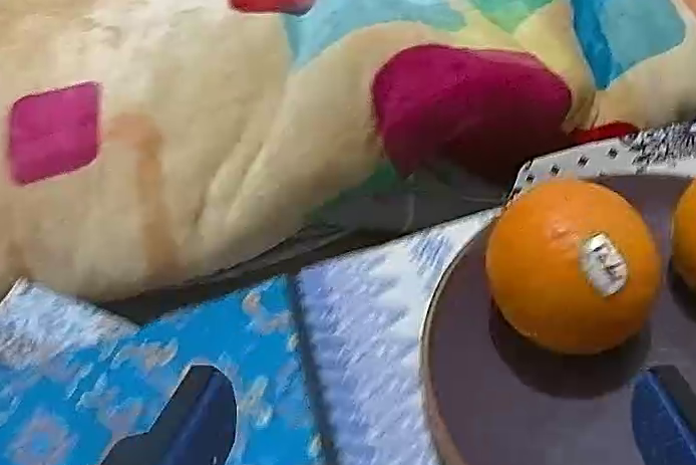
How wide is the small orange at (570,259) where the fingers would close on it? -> 6.2cm
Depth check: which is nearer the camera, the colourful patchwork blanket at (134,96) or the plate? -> The plate
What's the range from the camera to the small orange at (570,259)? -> 20.5cm
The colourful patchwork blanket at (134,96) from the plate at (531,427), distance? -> 39.3cm
